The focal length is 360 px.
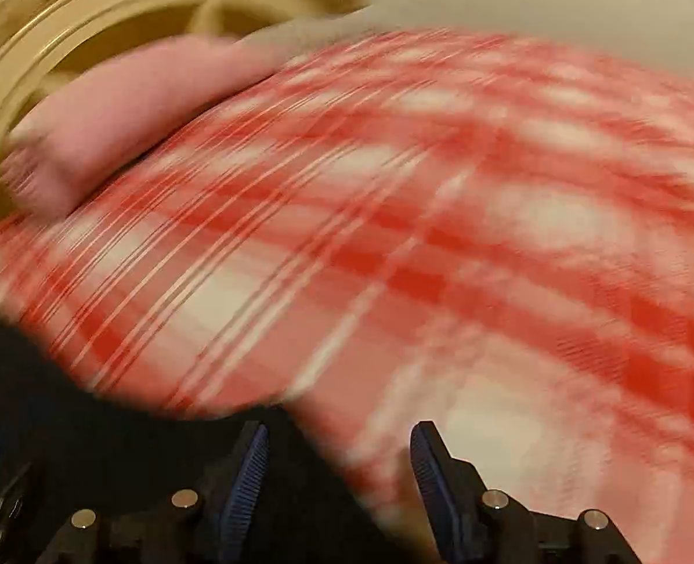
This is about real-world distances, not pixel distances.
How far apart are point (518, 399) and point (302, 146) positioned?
0.968ft

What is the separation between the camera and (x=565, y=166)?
0.808ft

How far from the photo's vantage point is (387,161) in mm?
274

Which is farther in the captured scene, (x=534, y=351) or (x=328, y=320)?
(x=328, y=320)

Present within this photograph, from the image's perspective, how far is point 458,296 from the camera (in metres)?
0.166

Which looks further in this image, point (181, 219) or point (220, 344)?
point (181, 219)

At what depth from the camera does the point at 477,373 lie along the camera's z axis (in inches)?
5.31

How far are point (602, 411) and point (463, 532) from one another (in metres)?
0.094

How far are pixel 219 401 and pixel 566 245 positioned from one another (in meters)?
0.204

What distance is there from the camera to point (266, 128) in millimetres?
410

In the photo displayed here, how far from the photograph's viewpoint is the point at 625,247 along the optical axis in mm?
170

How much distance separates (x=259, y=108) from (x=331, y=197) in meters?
0.360

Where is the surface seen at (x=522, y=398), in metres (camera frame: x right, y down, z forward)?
(0.069, 0.043, 0.123)

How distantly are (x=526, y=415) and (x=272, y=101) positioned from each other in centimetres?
56.6

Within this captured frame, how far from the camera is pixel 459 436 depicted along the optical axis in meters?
0.118

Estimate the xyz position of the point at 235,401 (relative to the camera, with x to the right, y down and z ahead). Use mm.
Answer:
(-50, 52, 148)

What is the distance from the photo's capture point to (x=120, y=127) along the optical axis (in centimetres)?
47.2

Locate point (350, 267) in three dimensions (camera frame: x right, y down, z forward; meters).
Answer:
(0.002, -0.008, 0.192)

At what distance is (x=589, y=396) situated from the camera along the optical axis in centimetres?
11.5

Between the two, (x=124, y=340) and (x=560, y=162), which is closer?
(x=124, y=340)

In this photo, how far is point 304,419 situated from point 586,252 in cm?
17.8

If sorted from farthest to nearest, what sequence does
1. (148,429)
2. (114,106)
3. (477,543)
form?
1. (114,106)
2. (148,429)
3. (477,543)

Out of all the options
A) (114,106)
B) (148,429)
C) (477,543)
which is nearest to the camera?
(477,543)
